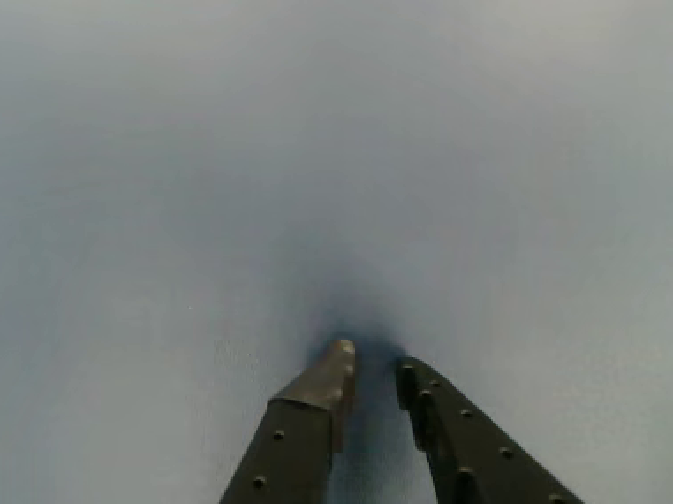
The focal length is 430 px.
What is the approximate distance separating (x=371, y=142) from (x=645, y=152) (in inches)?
2.96

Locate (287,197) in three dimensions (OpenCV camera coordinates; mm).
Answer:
(-14, -15, 121)

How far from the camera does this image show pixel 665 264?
0.411 feet

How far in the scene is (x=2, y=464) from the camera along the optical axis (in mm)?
127

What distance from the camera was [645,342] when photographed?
12.8 centimetres

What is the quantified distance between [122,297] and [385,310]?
0.074 m

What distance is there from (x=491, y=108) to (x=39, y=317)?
14.0 cm

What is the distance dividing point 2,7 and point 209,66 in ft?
0.206

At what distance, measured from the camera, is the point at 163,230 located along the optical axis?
12.1cm

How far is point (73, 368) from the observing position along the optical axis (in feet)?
0.408

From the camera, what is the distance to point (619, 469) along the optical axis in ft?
0.435

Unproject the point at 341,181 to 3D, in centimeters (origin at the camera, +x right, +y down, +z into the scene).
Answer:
(0.1, -2.0, 12.1)

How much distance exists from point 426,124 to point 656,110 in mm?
63

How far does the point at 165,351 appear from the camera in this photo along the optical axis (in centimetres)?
12.5

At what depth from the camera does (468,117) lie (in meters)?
0.119

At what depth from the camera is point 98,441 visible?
0.127 meters

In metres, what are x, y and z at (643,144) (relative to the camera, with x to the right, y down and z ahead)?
(0.084, -0.030, 0.121)

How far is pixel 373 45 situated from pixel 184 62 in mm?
54
